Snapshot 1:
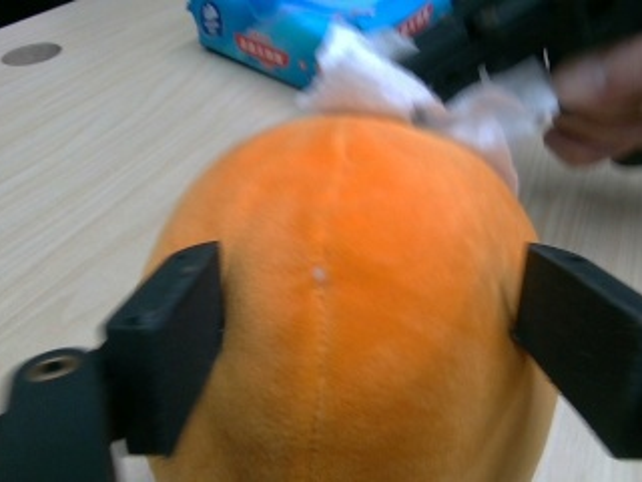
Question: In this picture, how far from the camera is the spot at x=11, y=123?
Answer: 31.7 cm.

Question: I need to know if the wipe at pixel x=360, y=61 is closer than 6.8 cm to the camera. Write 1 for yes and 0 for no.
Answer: 0

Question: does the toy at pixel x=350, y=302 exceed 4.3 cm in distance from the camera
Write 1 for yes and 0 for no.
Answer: 1

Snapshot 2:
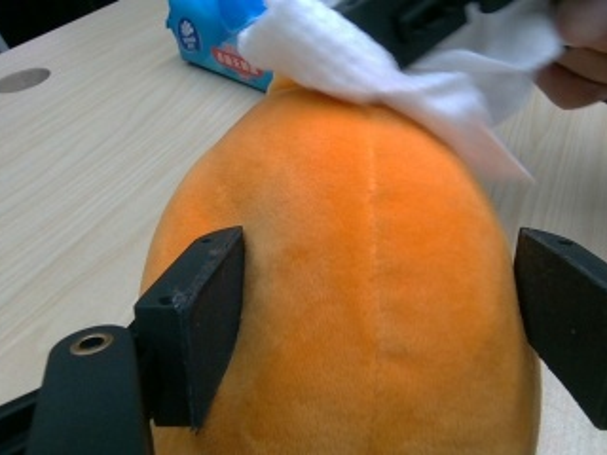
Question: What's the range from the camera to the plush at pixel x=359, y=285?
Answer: 7.9 cm.

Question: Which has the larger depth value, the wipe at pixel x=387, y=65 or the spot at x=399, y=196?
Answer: The wipe at pixel x=387, y=65.

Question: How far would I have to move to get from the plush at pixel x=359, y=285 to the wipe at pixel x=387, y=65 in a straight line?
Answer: 6.1 cm.

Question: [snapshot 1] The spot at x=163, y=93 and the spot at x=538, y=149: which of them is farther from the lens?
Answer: The spot at x=163, y=93.

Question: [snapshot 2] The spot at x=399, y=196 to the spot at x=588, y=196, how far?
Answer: 19.1 cm.

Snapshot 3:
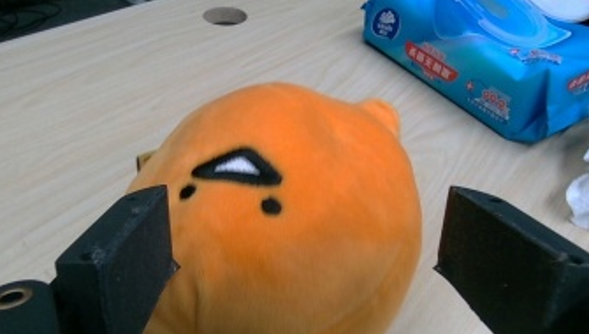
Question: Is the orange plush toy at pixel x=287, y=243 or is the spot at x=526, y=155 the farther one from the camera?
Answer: The spot at x=526, y=155.

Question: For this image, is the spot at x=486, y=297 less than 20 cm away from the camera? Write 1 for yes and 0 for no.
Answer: 1

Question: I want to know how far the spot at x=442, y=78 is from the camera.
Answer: 34.5 cm.

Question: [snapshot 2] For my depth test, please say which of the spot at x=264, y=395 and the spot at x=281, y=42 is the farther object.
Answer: The spot at x=281, y=42.

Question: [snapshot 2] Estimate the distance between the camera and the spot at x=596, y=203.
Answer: 21.0 cm.

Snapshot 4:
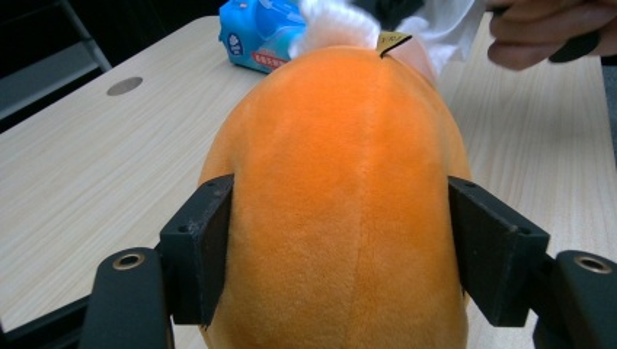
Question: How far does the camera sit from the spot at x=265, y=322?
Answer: 6.9 cm.

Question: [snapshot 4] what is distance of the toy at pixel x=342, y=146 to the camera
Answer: 7.4 cm.

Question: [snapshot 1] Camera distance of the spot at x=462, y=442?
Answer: 8.2 cm.

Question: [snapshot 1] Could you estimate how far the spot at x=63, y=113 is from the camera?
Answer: 32.6 cm.

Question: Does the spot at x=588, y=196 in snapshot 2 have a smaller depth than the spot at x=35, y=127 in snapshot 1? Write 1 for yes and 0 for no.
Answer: 1

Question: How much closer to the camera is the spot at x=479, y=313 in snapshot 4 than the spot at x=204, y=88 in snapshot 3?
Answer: 18.2 cm.

